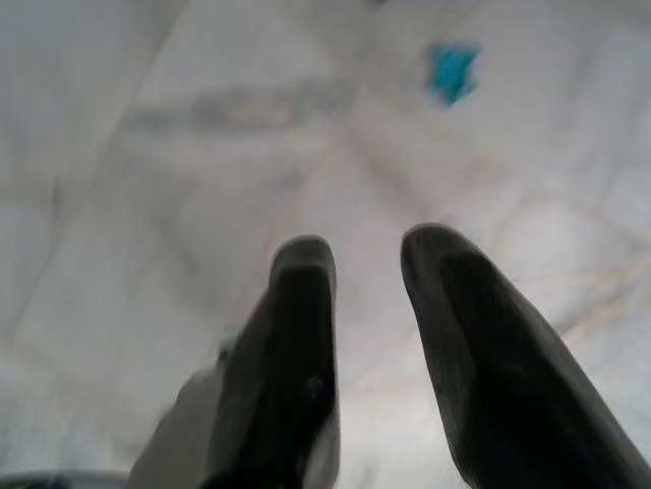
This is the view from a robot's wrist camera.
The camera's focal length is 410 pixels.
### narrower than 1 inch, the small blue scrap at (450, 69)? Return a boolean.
False

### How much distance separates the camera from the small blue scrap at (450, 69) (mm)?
607 millimeters.

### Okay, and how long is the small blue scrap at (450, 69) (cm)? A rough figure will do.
9 centimeters.

